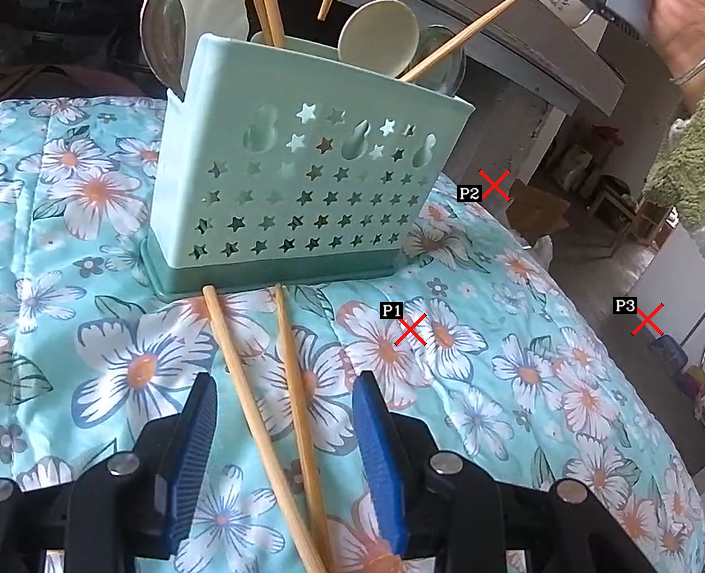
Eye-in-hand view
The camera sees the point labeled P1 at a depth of 11.0 inches.
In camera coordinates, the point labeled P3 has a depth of 86.2 inches.
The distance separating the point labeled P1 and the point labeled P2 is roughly 19.8 inches.
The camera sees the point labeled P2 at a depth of 27.2 inches.
